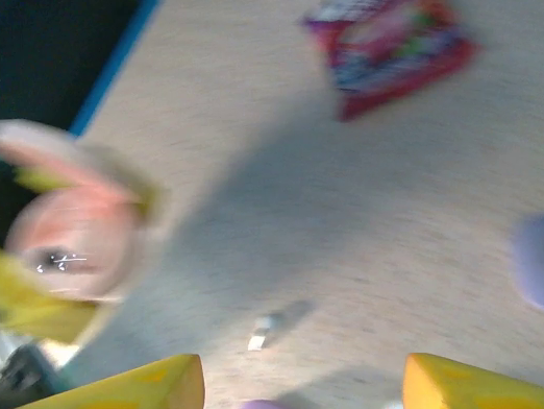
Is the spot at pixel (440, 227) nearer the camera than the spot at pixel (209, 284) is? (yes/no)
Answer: Yes
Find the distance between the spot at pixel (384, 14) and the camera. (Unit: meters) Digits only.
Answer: 0.353
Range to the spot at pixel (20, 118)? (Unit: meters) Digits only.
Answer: 0.653
